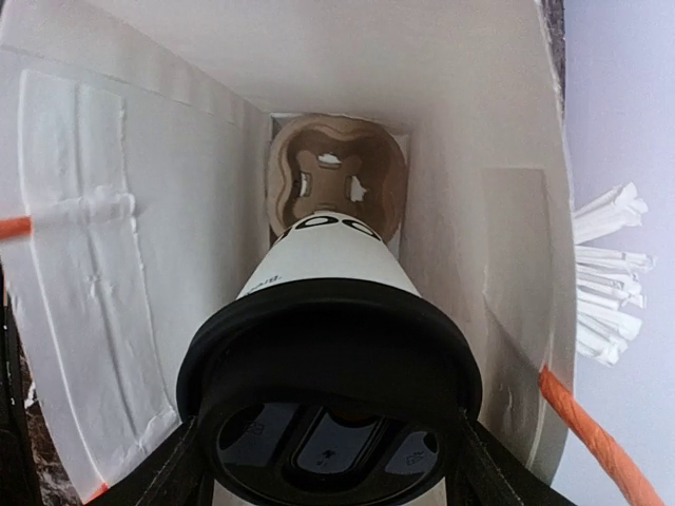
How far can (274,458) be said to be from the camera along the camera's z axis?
80 millimetres

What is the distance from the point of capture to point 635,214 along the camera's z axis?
0.798 feet

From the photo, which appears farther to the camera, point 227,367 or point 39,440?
point 39,440

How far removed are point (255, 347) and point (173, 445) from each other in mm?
34

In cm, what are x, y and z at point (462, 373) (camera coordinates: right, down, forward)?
(3.4, 3.0, 8.2)

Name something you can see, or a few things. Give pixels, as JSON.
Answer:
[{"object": "brown cup carrier", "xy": [335, 188]}, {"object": "white paper bag", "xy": [116, 274]}]

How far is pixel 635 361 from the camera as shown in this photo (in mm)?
402

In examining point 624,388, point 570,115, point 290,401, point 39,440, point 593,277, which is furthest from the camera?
point 570,115

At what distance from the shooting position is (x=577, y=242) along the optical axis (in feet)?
0.989

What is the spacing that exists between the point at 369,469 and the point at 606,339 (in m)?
0.319

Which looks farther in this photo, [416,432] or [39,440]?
[39,440]

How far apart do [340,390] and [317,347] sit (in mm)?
11

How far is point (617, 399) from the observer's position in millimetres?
413

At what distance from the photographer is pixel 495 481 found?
62 millimetres

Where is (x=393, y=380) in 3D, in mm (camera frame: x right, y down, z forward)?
(13, 25, 68)

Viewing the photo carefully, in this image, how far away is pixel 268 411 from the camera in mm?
74

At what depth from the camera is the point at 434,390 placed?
0.233 ft

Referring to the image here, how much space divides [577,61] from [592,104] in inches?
4.21
